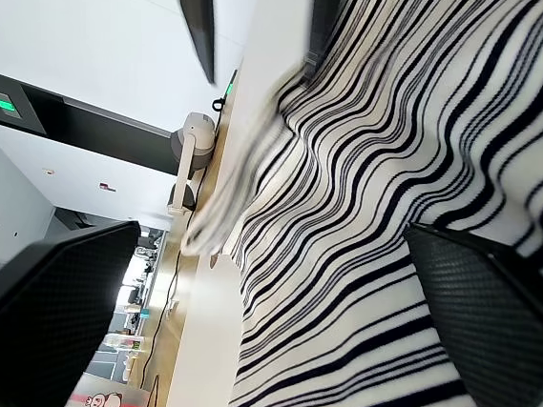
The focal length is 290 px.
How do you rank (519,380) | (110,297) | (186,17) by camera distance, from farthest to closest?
1. (186,17)
2. (110,297)
3. (519,380)

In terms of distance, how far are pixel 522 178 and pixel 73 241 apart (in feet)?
0.440

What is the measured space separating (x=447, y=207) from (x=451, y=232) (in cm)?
4.3

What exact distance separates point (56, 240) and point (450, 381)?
127 millimetres

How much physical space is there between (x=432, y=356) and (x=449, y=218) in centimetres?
5.2

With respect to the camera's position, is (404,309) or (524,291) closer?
(524,291)

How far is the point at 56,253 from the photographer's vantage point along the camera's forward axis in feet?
0.203

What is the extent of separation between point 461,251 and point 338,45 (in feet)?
0.604

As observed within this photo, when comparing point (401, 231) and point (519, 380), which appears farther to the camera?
point (401, 231)

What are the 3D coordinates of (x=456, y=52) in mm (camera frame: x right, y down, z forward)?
(81, -66, 127)

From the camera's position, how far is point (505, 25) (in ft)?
0.373

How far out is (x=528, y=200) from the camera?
0.305 feet

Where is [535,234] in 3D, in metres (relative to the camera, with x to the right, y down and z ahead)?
(0.085, 0.010, 0.089)

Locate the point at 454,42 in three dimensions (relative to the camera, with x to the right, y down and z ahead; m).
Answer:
(0.082, -0.072, 0.130)

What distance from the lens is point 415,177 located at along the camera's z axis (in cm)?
12.4

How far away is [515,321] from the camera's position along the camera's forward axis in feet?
0.169

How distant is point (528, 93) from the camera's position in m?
0.101

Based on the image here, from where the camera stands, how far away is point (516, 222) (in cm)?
9.5

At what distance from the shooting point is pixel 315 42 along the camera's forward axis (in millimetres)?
158

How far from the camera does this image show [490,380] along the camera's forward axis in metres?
0.057

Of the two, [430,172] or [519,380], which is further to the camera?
[430,172]

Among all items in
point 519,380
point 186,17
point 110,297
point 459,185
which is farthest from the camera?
point 186,17

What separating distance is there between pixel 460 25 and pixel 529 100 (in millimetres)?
54
